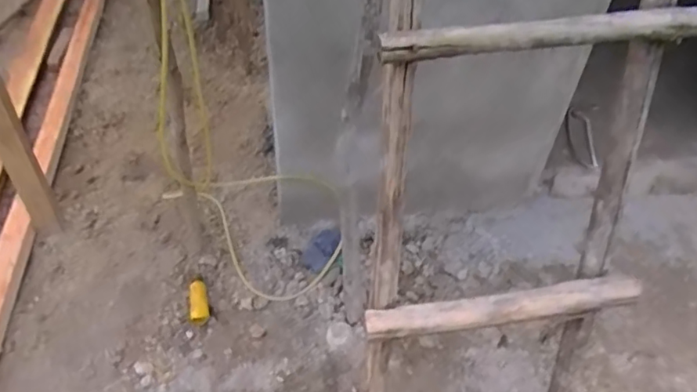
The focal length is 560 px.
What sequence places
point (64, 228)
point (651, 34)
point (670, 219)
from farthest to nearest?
point (670, 219) > point (64, 228) > point (651, 34)

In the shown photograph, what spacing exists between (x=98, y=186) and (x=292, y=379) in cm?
104.2

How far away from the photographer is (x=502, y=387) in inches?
61.14

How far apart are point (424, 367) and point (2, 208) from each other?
1.422 m

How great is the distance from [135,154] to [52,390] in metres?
0.896

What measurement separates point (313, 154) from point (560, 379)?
3.204 ft

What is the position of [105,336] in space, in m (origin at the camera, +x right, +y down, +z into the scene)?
(-0.701, 0.405, 1.607)

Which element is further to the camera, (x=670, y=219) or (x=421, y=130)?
(x=670, y=219)

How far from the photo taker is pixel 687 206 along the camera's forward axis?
2025 millimetres

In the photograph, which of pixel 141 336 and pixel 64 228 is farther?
pixel 64 228

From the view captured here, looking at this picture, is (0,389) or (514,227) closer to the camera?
(0,389)

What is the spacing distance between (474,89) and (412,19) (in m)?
0.913

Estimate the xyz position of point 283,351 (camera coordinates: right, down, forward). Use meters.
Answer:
(-0.186, 0.442, 1.585)

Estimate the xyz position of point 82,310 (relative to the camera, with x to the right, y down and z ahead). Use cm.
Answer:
(-80.1, 34.3, 167.8)

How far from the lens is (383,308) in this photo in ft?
3.149

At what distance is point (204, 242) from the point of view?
5.870 feet

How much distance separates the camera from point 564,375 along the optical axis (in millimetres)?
1117

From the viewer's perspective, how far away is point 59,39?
256.7 centimetres

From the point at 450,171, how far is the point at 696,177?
93.0cm

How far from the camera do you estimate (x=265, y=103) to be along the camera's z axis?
7.724 feet

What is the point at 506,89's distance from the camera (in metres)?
1.650

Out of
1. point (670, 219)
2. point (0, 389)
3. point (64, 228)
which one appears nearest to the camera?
point (0, 389)

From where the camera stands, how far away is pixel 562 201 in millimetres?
2013
